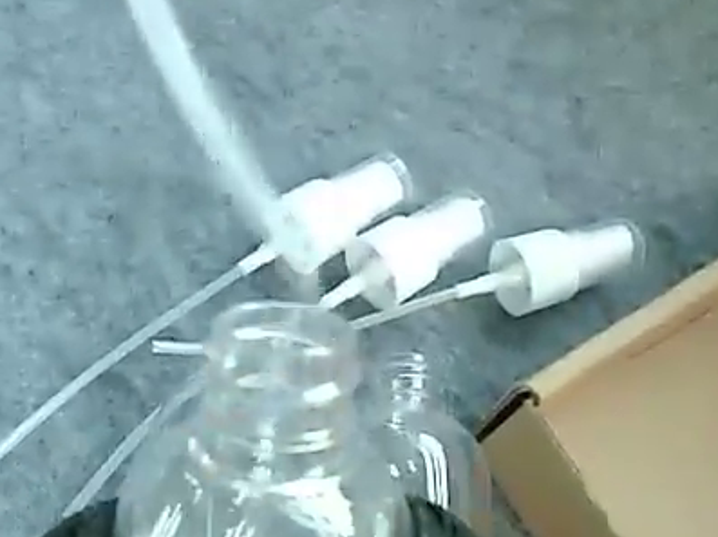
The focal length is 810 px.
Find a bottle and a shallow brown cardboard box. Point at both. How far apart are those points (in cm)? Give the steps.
Bottle: at (434, 456), depth: about 21.2 cm
Shallow brown cardboard box: at (668, 458), depth: about 23.0 cm
Offset in the image plane: about 6.9 cm
Depth offset = 23.0 - 21.2 = 1.8 cm
Distance = sqrt(offset in the image plane^2 + depth offset^2) = sqrt(6.9^2 + 1.8^2) = 7.1 cm
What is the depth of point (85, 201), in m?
0.24
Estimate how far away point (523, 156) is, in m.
0.27
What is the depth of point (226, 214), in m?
0.24
